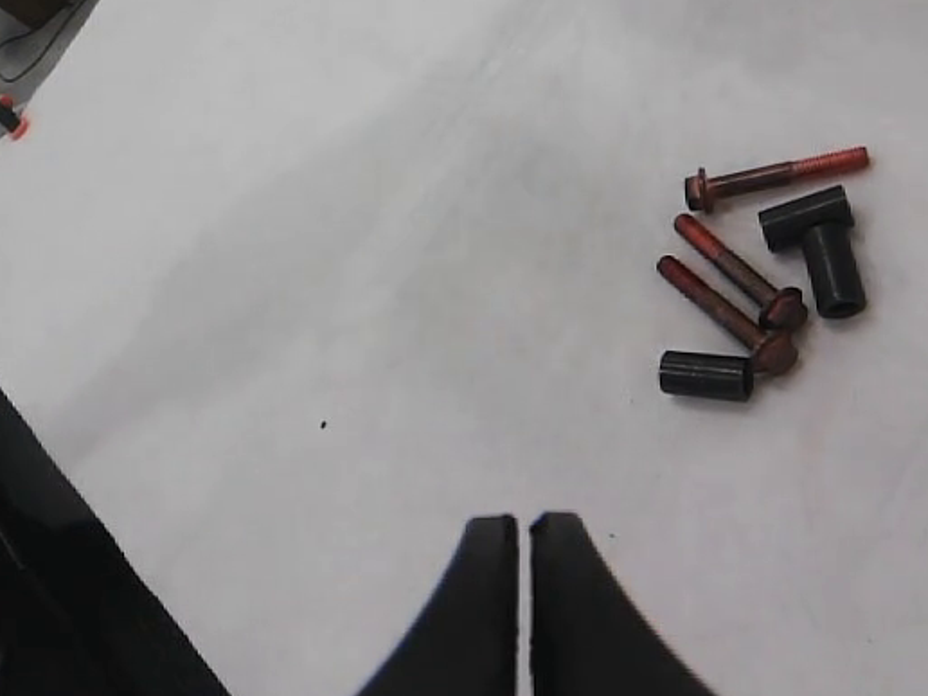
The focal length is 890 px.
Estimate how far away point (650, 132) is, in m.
0.42
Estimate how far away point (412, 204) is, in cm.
46.7
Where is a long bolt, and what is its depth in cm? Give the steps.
Position in the image: (707, 191)
Endpoints: (686, 196), (856, 147)
Size in the image = √((856 - 686)² + (196 - 147)²) = 177 px
True size ≈ 7.0 cm
Distance = focal length × true size / size in the image = 890 × 7.0 / 177 = 35.2 cm
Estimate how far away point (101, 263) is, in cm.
56.7
